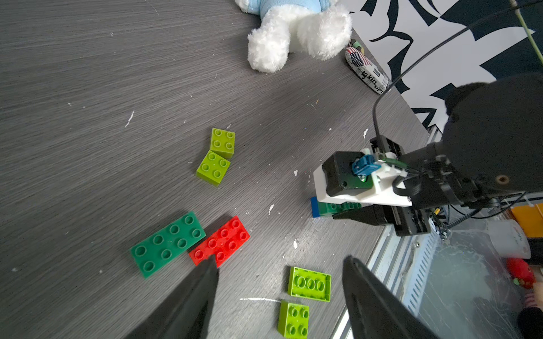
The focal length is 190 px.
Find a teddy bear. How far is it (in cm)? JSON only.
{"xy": [308, 26], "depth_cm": 31.8}
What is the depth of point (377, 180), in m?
0.162
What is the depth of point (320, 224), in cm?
31.2
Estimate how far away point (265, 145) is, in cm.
31.3
